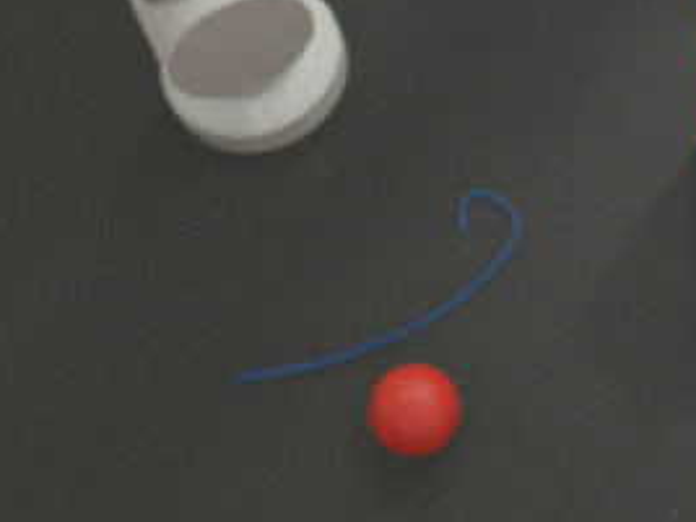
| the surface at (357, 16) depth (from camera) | 103.6 cm. |
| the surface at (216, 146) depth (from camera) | 101.5 cm. |
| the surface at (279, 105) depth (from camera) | 98.1 cm. |
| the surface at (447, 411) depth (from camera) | 85.8 cm. |
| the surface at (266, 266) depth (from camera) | 97.4 cm. |
